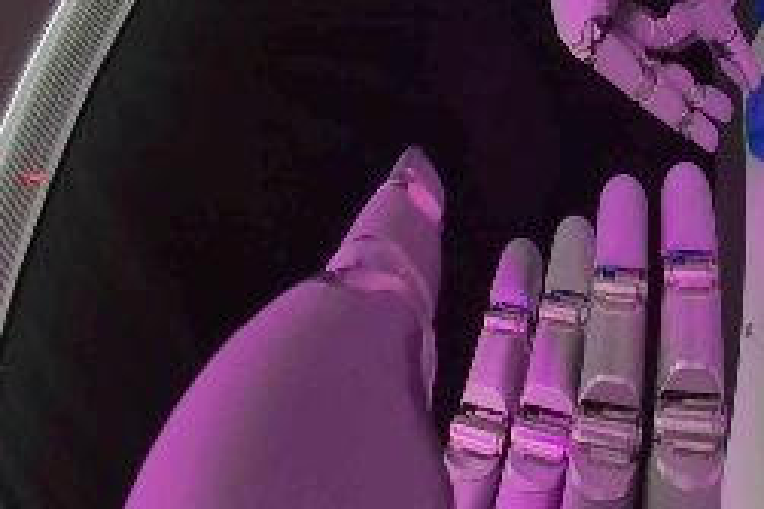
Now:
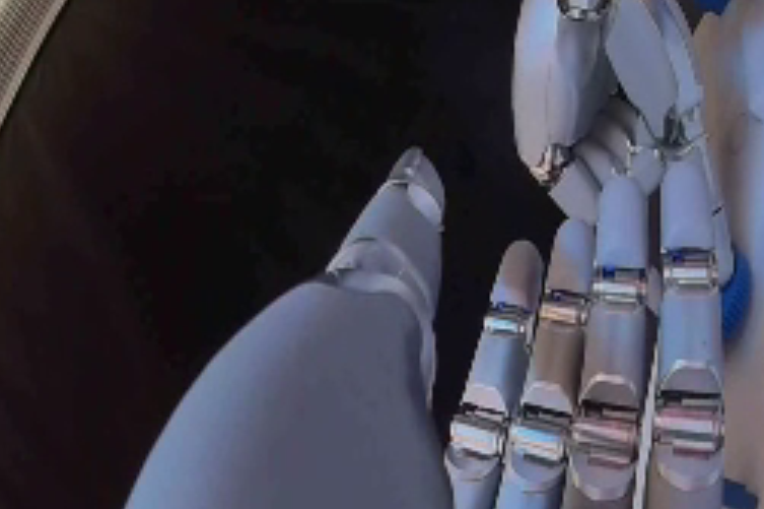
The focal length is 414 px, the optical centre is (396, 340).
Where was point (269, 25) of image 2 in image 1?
[314, 59]
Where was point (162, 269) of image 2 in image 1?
[224, 310]
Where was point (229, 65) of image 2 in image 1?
[278, 102]
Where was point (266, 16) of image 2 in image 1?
[310, 50]
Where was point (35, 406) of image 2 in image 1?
[99, 449]
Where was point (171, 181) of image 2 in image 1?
[228, 222]
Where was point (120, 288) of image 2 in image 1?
[181, 330]
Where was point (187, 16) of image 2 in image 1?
[230, 56]
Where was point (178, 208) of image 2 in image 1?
[236, 249]
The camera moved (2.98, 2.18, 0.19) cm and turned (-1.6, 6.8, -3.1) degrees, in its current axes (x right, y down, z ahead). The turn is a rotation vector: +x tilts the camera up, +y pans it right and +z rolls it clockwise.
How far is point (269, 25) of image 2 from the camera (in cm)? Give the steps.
Match in image 1: (314, 59)
Lens distortion: too large to triangulate
Depth by eye ≈ 77.9 cm
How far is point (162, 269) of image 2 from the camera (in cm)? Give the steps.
Match in image 1: (224, 310)
Lens distortion: too large to triangulate
Depth by eye ≈ 73.1 cm
